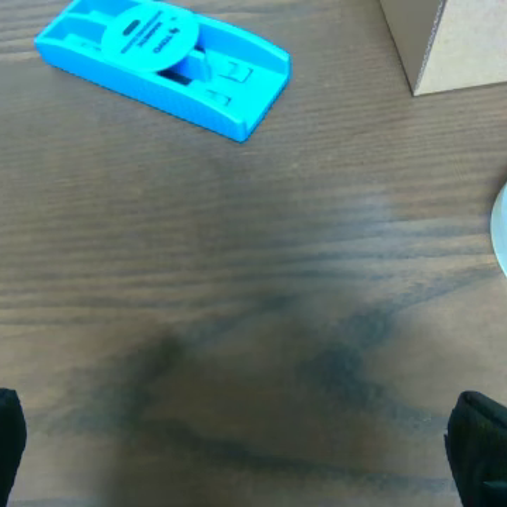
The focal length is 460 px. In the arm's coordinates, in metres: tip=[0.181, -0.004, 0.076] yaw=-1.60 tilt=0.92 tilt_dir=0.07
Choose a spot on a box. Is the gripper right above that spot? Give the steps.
Box: pixel (473, 42)
Going straight down, the gripper lands at: (256, 445)
Error right in the picture: about 0.106 m
Error up in the picture: about 0.171 m
Picture right, in the arm's axes = (cos(yaw), sin(yaw)) = (cos(-1.60), sin(-1.60)) = (-0.029, -1.000)
Picture up, in the arm's axes = (-sin(yaw), cos(yaw)) = (1.000, -0.029)
Move = error right * picture right + error up * picture up = 0.106 * (-0.029, -1.000) + 0.171 * (1.000, -0.029) = (0.168, -0.111) m
Target = tip + move = (0.181, -0.004) + (0.168, -0.111) = (0.349, -0.115) m
Length of the move = sqrt(0.168^2 + (-0.111)^2) = 0.201 m
Lined up (within 0.02 m)? 0.201 >= 0.02, so no
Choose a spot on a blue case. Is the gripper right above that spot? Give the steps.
Blue case: pixel (154, 51)
Going straight down, the gripper lands at: (256, 445)
Error right in the picture: about -0.048 m
Error up in the picture: about 0.186 m
Picture right, in the arm's axes = (cos(yaw), sin(yaw)) = (cos(-1.60), sin(-1.60)) = (-0.029, -1.000)
Picture up, in the arm's axes = (-sin(yaw), cos(yaw)) = (1.000, -0.029)
Move = error right * picture right + error up * picture up = -0.048 * (-0.029, -1.000) + 0.186 * (1.000, -0.029) = (0.187, 0.043) m
Target = tip + move = (0.181, -0.004) + (0.187, 0.043) = (0.368, 0.039) m
Length of the move = sqrt(0.187^2 + 0.043^2) = 0.192 m
Lined up (within 0.02 m)? 0.192 >= 0.02, so no
